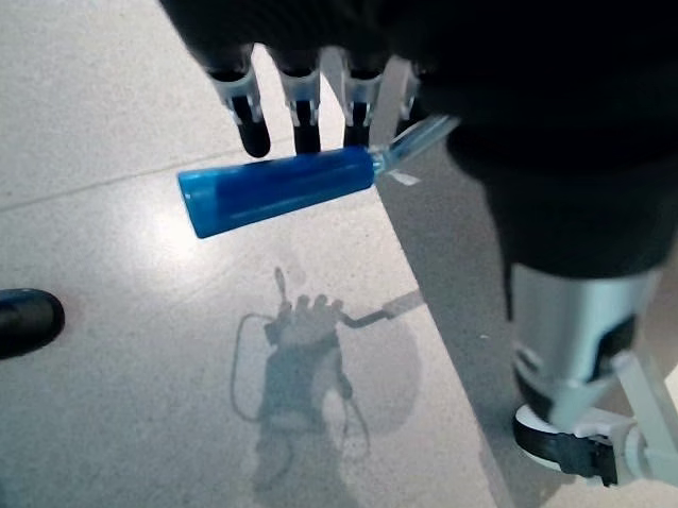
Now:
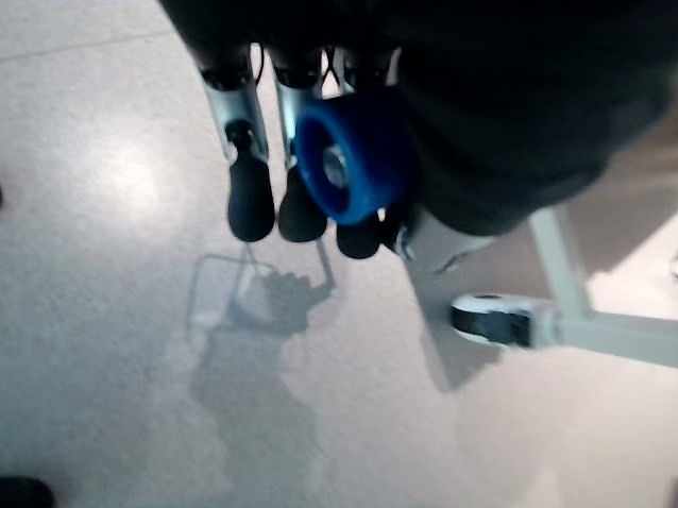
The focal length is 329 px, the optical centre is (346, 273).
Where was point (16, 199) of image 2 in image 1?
[76, 321]
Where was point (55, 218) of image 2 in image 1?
[111, 338]
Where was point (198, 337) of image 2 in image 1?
[237, 459]
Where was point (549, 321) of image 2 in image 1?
[634, 449]
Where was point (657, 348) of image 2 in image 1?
out of view
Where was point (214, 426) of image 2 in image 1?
out of view
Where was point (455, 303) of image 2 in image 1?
[518, 416]
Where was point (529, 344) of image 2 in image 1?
[615, 481]
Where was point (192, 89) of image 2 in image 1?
hidden
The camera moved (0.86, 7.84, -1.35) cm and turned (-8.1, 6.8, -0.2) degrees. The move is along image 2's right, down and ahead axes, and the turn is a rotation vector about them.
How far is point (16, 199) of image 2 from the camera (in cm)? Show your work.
Match in image 1: (76, 321)
Lens distortion: small
With the camera's turn undone = (76, 321) rotated by (8.1, -6.8, 0.2) degrees = (7, 276)
Parallax in y = 276 − 199 = 77 px
Pixels from centre = 276 − 273 = 3 px
Depth = (focal length × move down − pixels from centre × move ahead) / parallax = (329 × 7.84 − 3 × (-1.35)) / 77 = (2579.36 − (-4.05)) / 77 = 2583.41 / 77 = 33.6 cm
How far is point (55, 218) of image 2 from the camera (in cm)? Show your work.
Match in image 1: (111, 338)
Lens distortion: small
With the camera's turn undone = (111, 338) rotated by (8.1, -6.8, 0.2) degrees = (51, 294)
Parallax in y = 294 − 218 = 76 px
Pixels from centre = 294 − 273 = 21 px
Depth = (focal length × move down − pixels from centre × move ahead) / parallax = (329 × 7.84 − 21 × (-1.35)) / 76 = (2579.36 − (-28.35)) / 76 = 2607.71 / 76 = 34.3 cm
